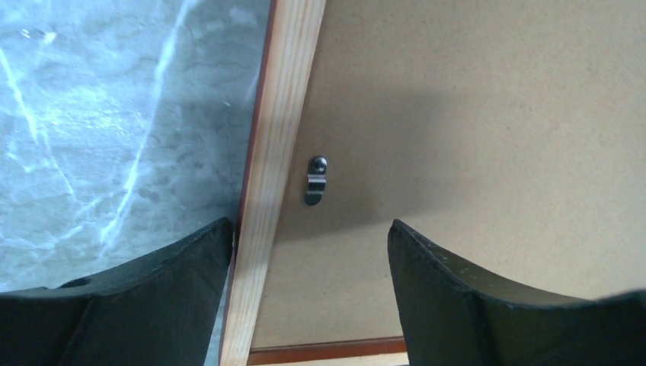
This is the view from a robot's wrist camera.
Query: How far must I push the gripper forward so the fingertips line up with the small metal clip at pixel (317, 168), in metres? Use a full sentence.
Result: In the pointing direction, the distance still to close between the jaws and the small metal clip at pixel (317, 168) is 0.016m.
